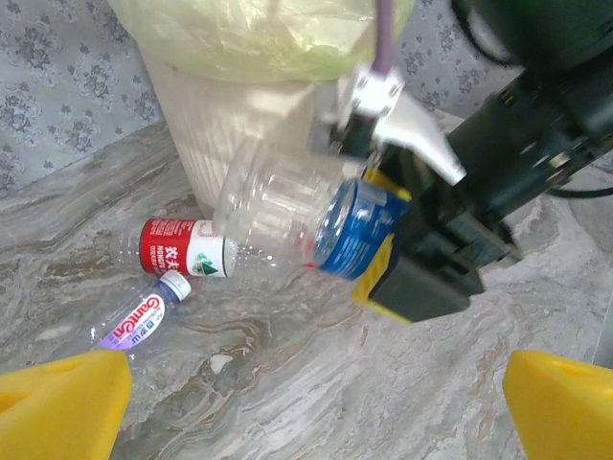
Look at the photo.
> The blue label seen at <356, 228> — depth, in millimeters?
216 millimeters
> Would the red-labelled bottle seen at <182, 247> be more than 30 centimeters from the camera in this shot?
yes
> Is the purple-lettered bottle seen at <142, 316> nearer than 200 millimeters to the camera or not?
no
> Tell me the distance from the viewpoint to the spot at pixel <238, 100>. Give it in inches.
12.0 inches
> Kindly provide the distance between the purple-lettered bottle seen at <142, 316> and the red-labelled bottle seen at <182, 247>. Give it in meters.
0.079 meters
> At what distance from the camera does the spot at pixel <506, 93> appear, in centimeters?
18.6 centimeters
